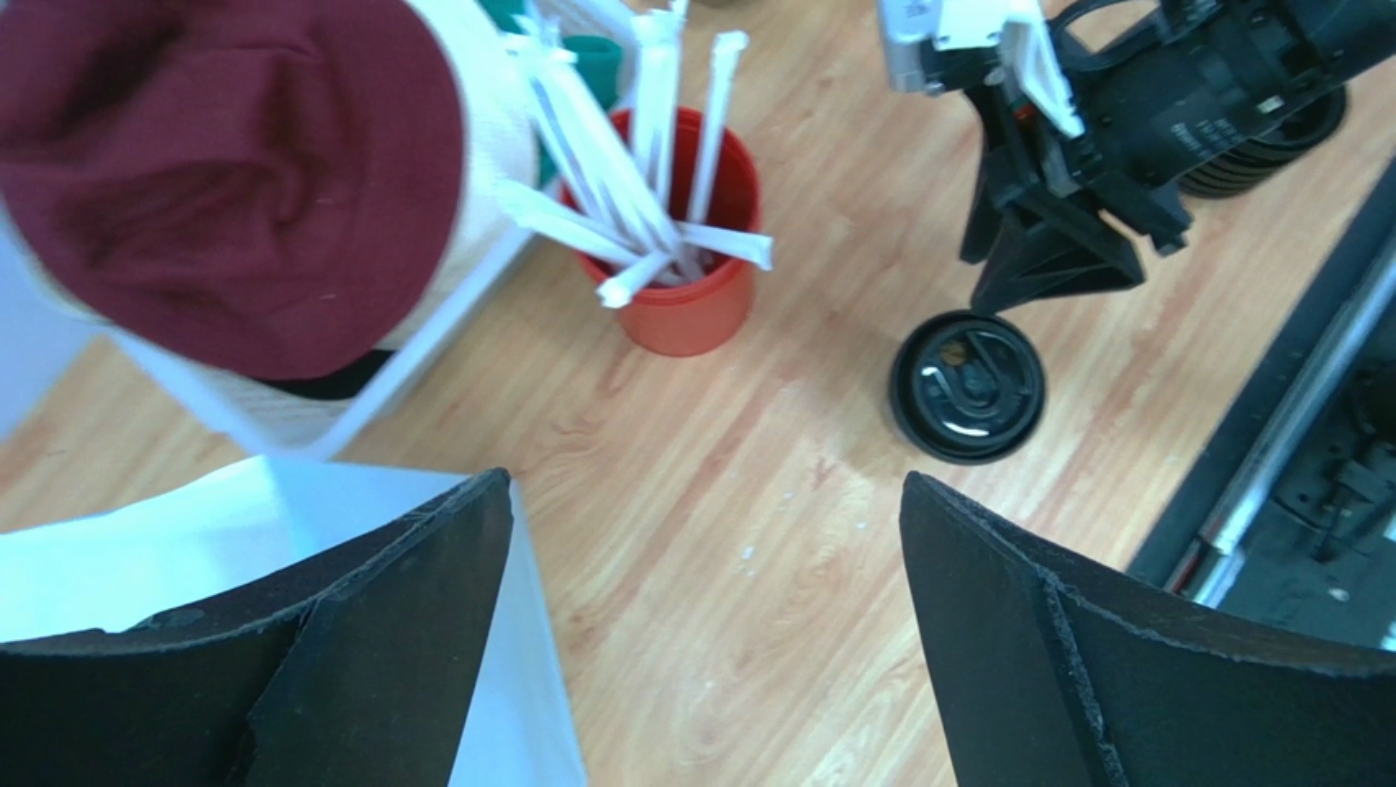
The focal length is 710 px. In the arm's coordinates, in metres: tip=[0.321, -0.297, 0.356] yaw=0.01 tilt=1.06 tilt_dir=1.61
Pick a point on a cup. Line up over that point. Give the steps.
Cup: at (680, 320)
Going straight down, the gripper lands at: (737, 517)
Gap right in the picture ≈ -0.031 m
Gap up in the picture ≈ 0.111 m
Picture right, in the arm's axes = (cos(yaw), sin(yaw)) = (cos(0.01), sin(0.01)) = (1.000, 0.010)
Picture up, in the arm's axes = (-sin(yaw), cos(yaw)) = (-0.010, 1.000)
Move = gap right * picture right + gap up * picture up = -0.031 * (1.000, 0.010) + 0.111 * (-0.010, 1.000) = (-0.032, 0.111) m
Target = tip + move = (0.321, -0.297) + (-0.032, 0.111) = (0.289, -0.186) m
Length of the move = sqrt((-0.032)^2 + 0.111^2) = 0.116 m
Lined up to begin with (within 0.02 m)? 0.116 >= 0.02, so no
